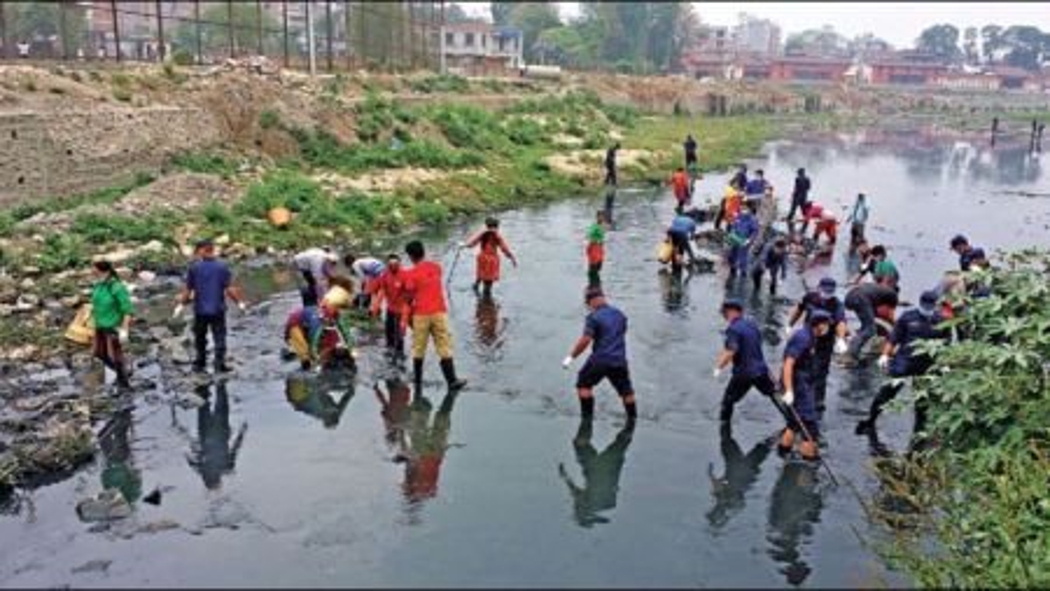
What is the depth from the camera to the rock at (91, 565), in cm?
788.3
